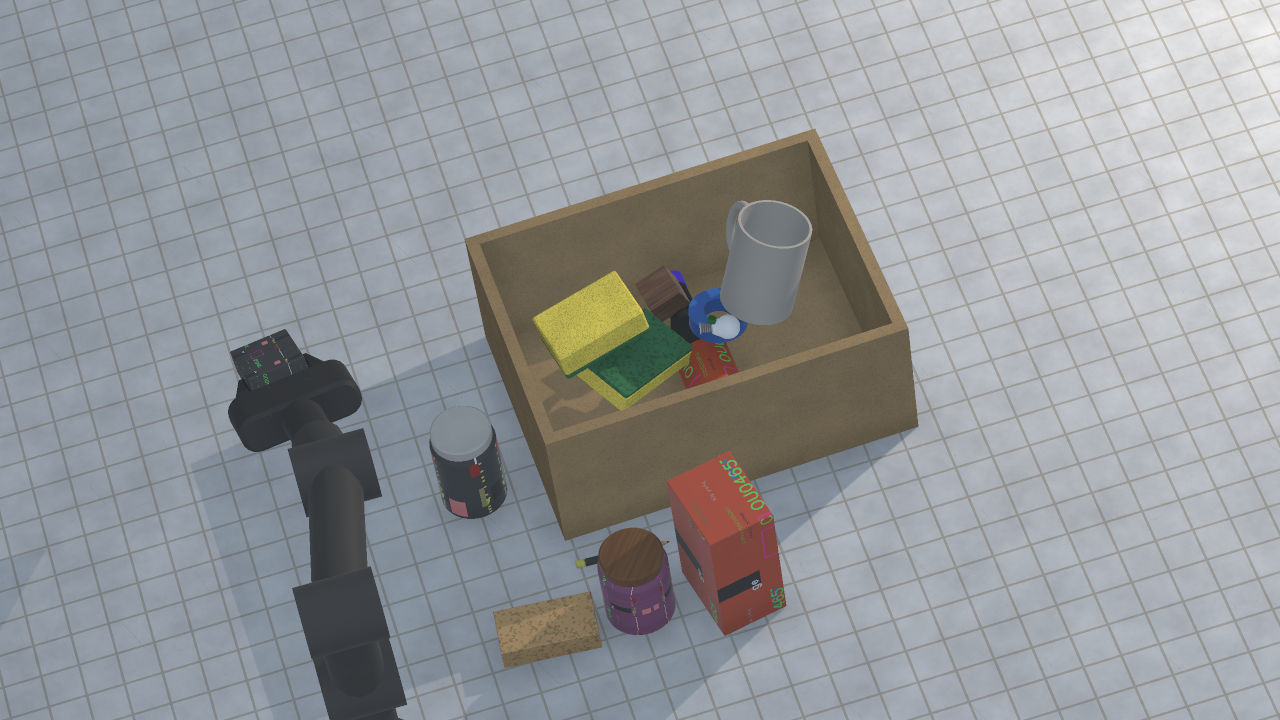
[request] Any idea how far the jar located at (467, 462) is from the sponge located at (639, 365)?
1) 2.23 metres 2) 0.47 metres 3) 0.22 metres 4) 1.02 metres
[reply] 3)
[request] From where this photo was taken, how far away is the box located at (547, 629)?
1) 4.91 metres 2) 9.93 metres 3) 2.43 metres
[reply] 1)
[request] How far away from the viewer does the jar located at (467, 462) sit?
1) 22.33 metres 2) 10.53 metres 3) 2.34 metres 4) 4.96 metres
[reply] 4)
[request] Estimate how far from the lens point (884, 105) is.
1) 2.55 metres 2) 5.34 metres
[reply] 2)
